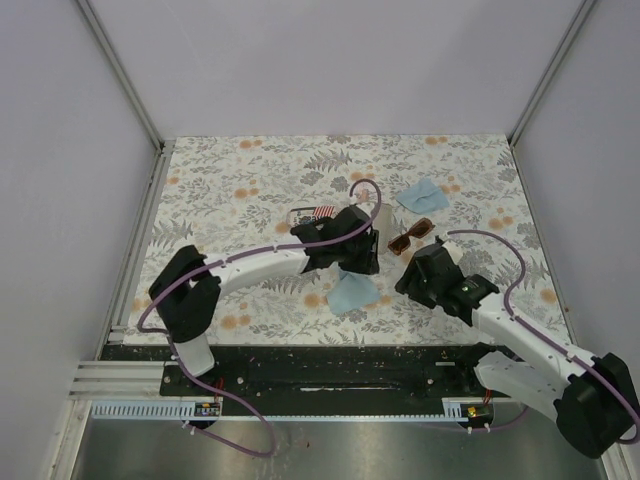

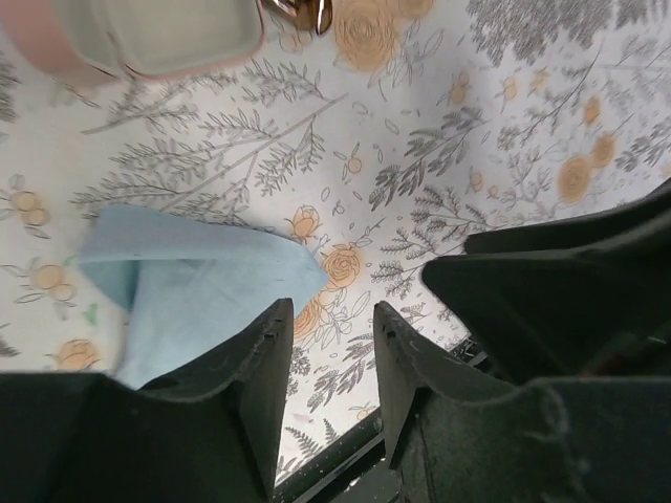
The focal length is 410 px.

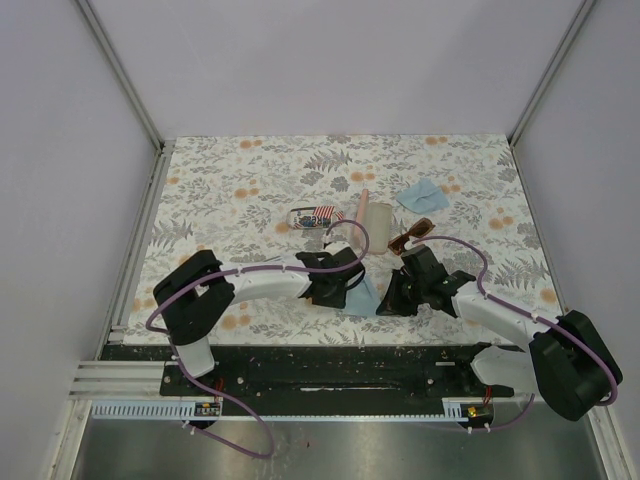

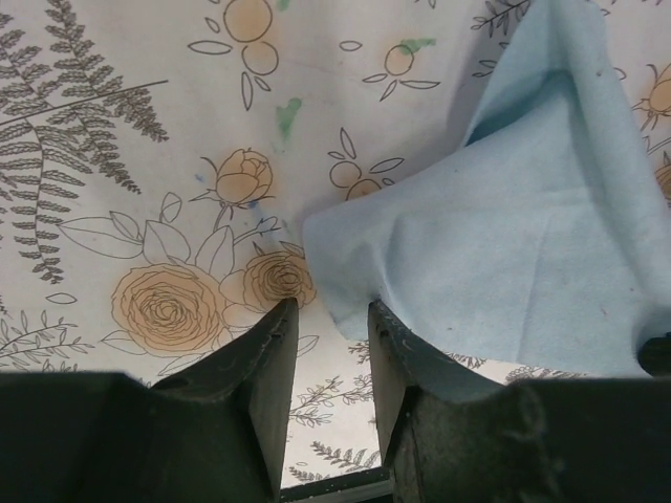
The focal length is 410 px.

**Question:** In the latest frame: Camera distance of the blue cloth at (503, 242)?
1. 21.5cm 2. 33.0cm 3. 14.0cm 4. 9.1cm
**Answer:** 3. 14.0cm

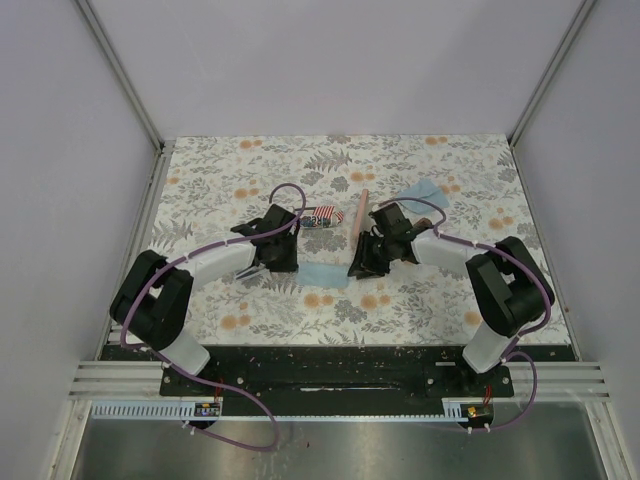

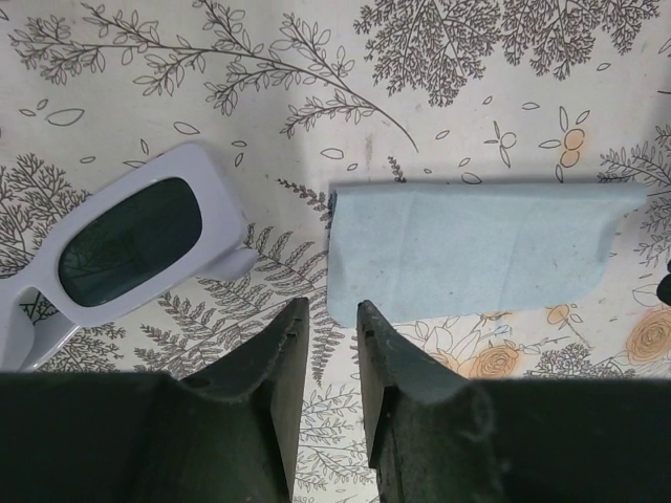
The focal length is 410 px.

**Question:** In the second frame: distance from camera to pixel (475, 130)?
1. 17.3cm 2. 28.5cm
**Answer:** 2. 28.5cm

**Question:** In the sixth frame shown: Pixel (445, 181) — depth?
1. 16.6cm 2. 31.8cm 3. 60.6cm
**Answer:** 1. 16.6cm

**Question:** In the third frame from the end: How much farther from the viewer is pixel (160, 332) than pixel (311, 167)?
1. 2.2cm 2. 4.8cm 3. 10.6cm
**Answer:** 1. 2.2cm

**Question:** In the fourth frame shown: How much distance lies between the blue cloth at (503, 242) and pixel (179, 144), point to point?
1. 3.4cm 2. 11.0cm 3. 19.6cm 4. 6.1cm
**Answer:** 2. 11.0cm

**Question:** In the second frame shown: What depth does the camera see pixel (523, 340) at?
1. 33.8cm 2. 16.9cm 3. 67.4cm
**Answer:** 2. 16.9cm

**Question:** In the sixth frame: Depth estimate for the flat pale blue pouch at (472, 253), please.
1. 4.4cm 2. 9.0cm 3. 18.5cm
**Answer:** 3. 18.5cm

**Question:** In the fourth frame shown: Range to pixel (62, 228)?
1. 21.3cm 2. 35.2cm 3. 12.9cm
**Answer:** 3. 12.9cm

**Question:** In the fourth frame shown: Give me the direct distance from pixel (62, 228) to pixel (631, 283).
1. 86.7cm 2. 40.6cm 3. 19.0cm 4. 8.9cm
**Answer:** 3. 19.0cm

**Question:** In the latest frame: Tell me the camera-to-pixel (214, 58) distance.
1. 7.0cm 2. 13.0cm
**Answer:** 2. 13.0cm

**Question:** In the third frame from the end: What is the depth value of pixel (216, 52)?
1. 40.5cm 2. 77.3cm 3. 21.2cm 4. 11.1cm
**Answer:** 4. 11.1cm

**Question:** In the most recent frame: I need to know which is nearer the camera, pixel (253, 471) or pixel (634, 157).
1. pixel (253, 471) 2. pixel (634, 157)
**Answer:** 1. pixel (253, 471)

